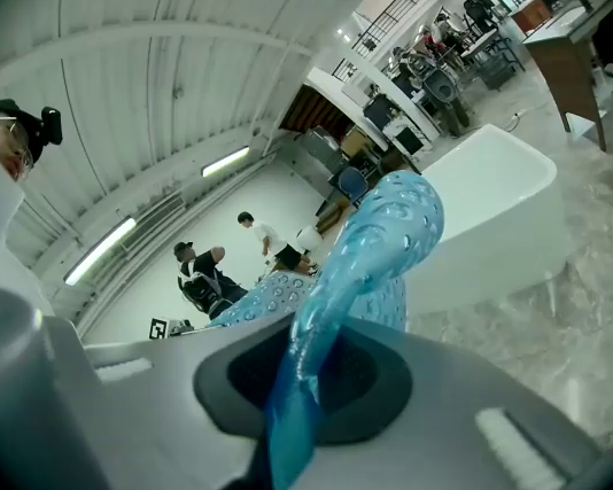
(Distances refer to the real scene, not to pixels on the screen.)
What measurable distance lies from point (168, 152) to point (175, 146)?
127mm

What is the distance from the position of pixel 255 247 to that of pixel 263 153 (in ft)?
8.28

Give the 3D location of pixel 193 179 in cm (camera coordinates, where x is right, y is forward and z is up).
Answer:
(-207.0, 272.8, 115.4)

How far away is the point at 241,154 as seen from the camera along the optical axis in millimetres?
3069

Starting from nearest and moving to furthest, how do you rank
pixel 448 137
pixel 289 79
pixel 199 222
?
pixel 448 137 < pixel 289 79 < pixel 199 222

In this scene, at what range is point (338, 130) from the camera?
441.5cm

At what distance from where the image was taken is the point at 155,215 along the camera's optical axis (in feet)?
7.43

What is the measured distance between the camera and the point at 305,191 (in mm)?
5480

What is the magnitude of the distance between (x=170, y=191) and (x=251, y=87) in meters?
2.20

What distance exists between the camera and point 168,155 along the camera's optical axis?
1.89 metres

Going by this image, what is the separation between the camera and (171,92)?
118.2 centimetres

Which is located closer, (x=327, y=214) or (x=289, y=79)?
(x=289, y=79)

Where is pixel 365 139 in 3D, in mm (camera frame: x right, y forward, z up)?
(1195, 3035, 2120)

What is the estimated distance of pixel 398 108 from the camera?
94.33 inches

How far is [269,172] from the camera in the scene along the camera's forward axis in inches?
195.31

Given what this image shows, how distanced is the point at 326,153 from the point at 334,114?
4.693 feet

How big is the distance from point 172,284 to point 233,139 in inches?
115.06

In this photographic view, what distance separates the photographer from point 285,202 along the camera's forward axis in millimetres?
4889

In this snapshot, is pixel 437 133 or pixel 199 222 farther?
pixel 199 222

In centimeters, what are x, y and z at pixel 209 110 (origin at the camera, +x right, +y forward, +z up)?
(-141.1, 189.2, 188.6)

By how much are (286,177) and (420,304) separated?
5.14m

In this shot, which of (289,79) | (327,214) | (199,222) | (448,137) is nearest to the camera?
(448,137)
